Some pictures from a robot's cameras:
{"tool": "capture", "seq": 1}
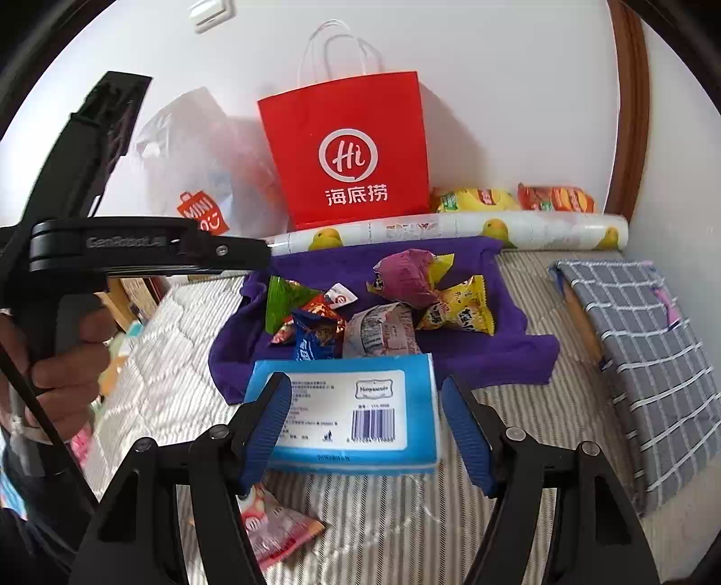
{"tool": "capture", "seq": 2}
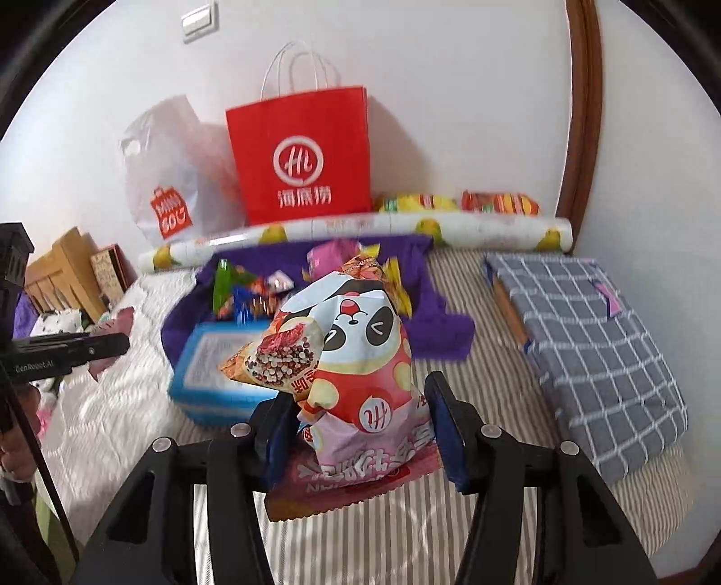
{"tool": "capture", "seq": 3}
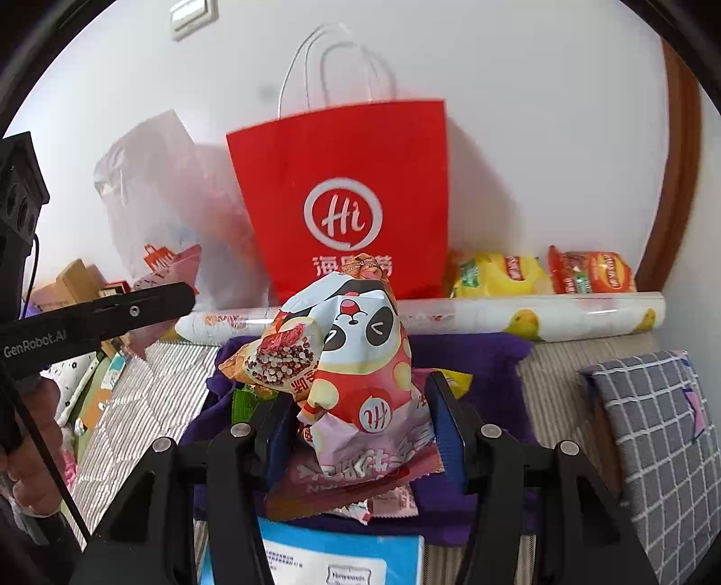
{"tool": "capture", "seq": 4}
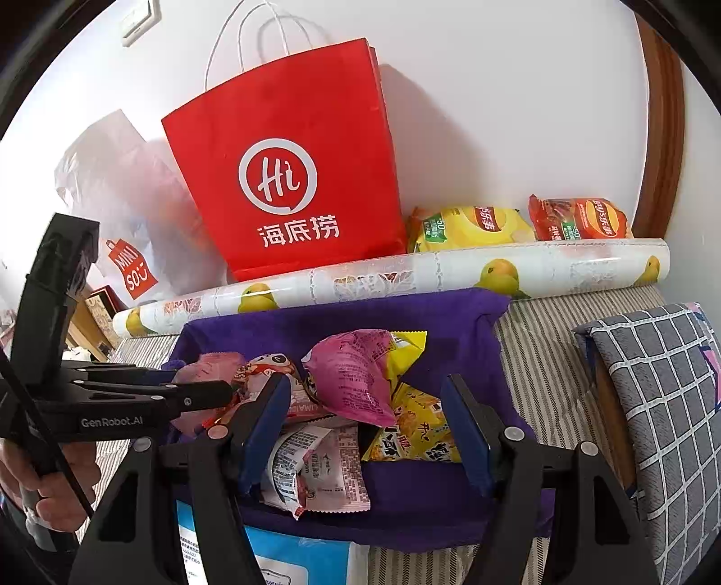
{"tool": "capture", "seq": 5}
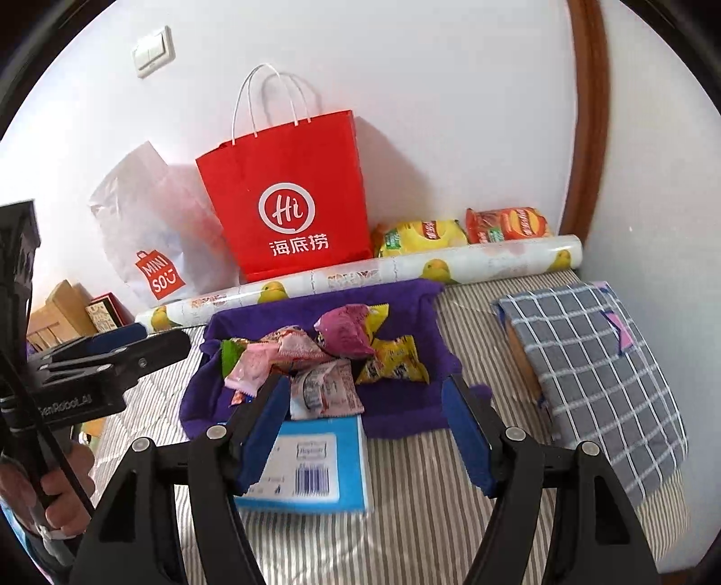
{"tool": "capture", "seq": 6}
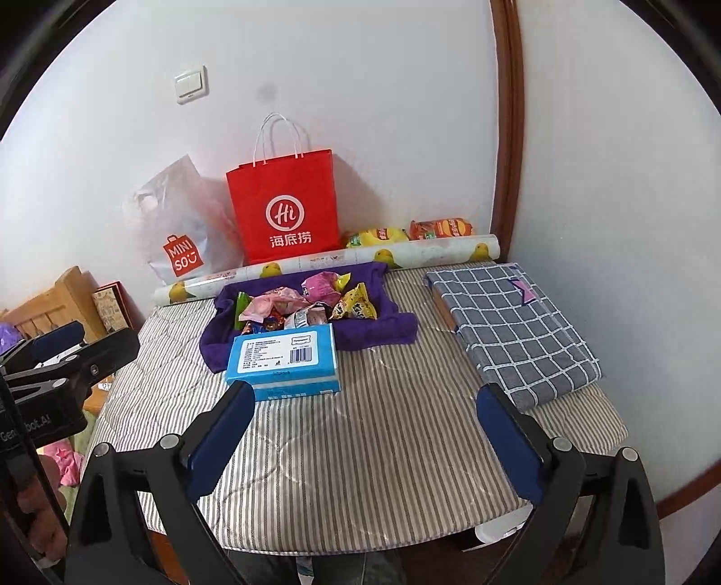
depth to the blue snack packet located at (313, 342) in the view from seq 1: 28 cm
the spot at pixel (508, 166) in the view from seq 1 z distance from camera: 44 cm
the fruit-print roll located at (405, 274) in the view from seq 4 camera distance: 25 cm
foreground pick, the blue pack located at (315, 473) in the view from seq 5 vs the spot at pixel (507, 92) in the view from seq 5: the blue pack located at (315, 473) in the view from seq 5
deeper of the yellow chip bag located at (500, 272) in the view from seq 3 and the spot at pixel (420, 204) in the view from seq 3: the yellow chip bag located at (500, 272) in the view from seq 3
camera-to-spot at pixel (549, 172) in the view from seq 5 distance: 44 cm
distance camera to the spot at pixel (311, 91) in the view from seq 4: 18 cm
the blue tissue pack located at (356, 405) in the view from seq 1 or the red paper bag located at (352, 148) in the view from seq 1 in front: the blue tissue pack
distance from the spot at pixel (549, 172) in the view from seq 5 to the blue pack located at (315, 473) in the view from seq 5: 65 cm
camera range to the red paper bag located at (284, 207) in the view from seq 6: 55 cm
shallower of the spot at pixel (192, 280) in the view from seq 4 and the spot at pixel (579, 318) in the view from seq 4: the spot at pixel (579, 318) in the view from seq 4
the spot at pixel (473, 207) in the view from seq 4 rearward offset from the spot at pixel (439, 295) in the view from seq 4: 7 cm
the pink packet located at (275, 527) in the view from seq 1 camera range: 15 cm
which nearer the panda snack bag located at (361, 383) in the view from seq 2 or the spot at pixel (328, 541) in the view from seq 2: the panda snack bag located at (361, 383) in the view from seq 2
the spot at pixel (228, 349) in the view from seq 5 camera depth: 32 cm
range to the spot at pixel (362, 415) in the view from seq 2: 8 cm
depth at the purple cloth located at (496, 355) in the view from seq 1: 23 cm
